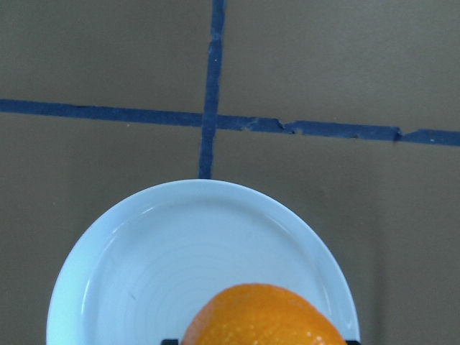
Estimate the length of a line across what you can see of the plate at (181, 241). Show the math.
Actual size ≈ 16.7 cm
Edge pixels: (63, 264), (333, 258)
Size in the image = √((333 − 63)² + (264 − 258)²) = 270 px
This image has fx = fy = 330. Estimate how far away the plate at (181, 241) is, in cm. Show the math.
Distance = focal length × actual size / size in the image = 330 × 16.7 / 270 = 20.4 cm
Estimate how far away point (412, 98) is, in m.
0.219
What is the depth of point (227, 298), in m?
0.156
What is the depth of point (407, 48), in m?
0.223
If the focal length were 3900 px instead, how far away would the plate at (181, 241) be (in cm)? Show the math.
Distance = focal length × actual size / size in the image = 3900 × 16.7 / 270 = 241.2 cm
